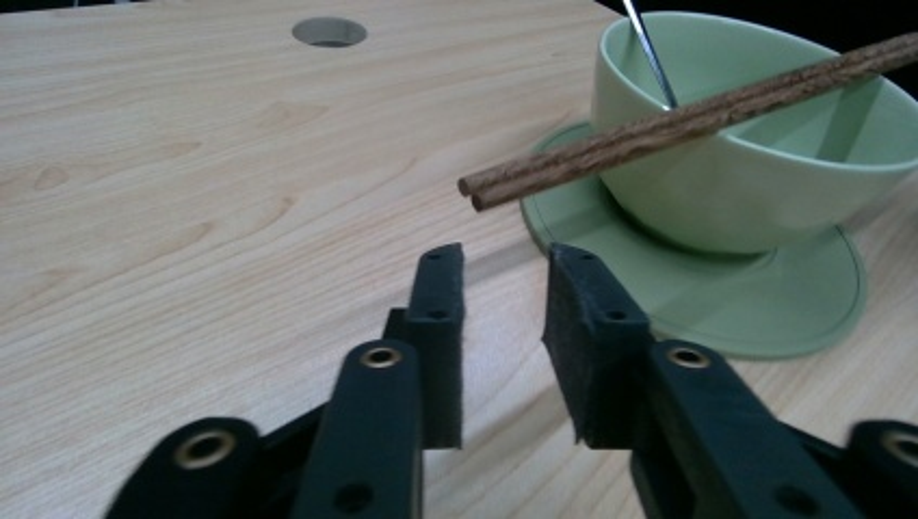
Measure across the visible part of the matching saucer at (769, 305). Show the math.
True size ≈ 13.8 cm
Edge pixels: (538, 240), (863, 307)
Size in pixels = √((863 - 538)² + (307 - 240)²) = 332 px
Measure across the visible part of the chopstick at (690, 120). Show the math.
True size ≈ 1.0 cm
Edge pixels: (685, 104), (696, 137)
Size in pixels = √((696 - 685)² + (137 - 104)²) = 35 px
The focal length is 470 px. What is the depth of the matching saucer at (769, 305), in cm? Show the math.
Distance from the camera = focal length × true size / size in pixels = 470 × 13.8 / 332 = 19.5 cm
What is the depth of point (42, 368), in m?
0.14
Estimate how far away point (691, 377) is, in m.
0.07
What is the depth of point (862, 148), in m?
0.19
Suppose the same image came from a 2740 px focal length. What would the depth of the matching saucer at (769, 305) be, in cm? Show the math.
Distance from the camera = focal length × true size / size in pixels = 2740 × 13.8 / 332 = 113.9 cm
